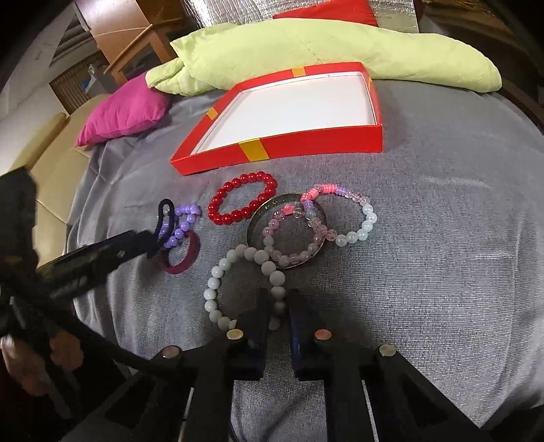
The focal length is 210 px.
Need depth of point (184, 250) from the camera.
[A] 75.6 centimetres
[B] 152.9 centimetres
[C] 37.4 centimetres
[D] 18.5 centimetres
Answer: [D]
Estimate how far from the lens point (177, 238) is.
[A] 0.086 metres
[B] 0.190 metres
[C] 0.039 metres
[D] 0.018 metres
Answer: [B]
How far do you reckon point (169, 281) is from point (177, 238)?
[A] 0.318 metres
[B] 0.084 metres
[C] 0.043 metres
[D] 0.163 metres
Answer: [C]
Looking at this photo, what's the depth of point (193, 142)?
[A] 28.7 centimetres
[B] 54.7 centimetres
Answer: [A]
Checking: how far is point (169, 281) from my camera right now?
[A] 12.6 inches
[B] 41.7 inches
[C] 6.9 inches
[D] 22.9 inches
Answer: [C]
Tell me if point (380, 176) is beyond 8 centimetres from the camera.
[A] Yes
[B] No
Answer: [A]
